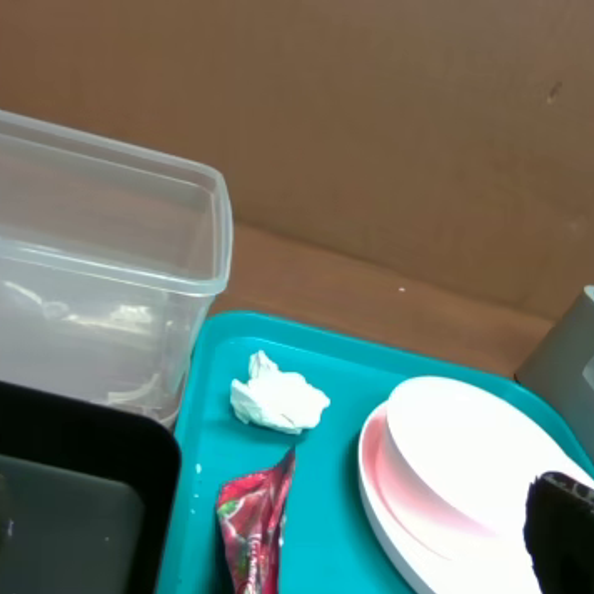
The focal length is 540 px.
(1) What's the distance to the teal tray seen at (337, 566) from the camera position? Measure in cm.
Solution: Approximately 27.8 cm
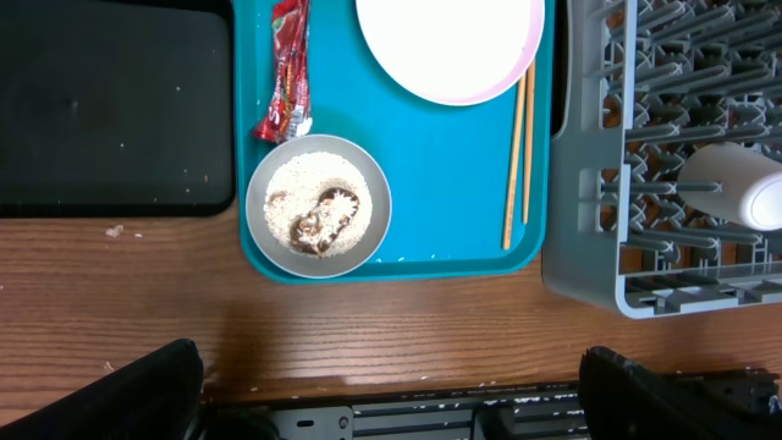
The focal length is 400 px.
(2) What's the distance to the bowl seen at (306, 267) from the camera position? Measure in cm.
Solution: Approximately 33.8 cm
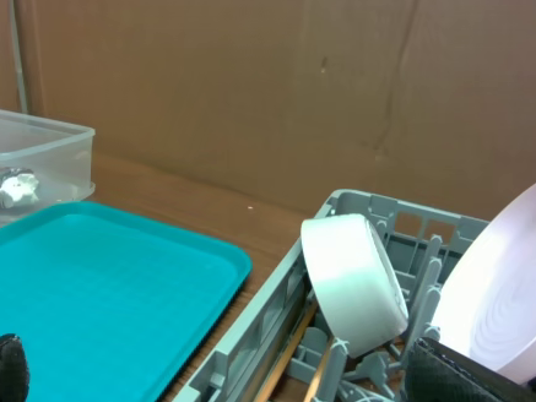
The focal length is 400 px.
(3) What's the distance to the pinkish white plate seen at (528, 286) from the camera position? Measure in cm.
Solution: Approximately 27.5 cm
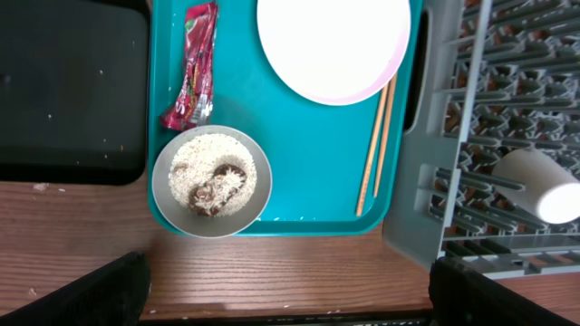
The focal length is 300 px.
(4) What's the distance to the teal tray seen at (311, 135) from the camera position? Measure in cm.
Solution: Approximately 36.9 cm
